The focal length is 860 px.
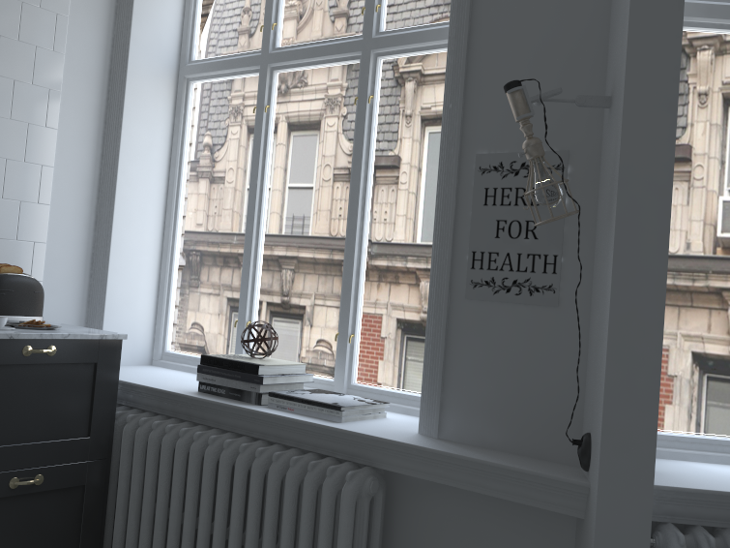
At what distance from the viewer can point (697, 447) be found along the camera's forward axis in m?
2.75

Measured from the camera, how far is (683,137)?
9.15 feet

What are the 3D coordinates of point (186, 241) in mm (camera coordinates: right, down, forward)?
(-851, -154, 4046)

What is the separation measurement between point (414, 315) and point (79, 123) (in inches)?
69.4

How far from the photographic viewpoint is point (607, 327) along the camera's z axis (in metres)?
2.16

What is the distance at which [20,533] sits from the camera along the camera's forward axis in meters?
3.00

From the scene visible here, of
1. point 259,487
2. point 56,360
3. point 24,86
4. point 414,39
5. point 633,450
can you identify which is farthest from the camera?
point 24,86

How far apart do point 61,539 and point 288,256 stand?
55.3 inches

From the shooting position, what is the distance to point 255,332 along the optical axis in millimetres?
3732

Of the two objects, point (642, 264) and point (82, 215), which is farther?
point (82, 215)

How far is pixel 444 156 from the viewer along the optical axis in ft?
9.15

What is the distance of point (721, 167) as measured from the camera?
2789mm

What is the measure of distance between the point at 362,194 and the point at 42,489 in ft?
5.29

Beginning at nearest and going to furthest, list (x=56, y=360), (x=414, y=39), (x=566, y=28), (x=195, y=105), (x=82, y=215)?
(x=566, y=28) < (x=56, y=360) < (x=414, y=39) < (x=82, y=215) < (x=195, y=105)

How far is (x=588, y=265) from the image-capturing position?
2.47 m

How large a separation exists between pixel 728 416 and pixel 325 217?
1.66m

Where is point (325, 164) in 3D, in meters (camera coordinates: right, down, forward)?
(-0.17, -0.46, 3.55)

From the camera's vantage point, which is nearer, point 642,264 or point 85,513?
point 642,264

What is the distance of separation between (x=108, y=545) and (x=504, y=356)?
1.78 meters

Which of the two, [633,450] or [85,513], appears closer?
[633,450]

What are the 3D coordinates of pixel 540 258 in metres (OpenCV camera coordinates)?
(0.52, -0.05, 2.56)

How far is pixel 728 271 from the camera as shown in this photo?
2.79 metres

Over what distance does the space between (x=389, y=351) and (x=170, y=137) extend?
1.61 meters
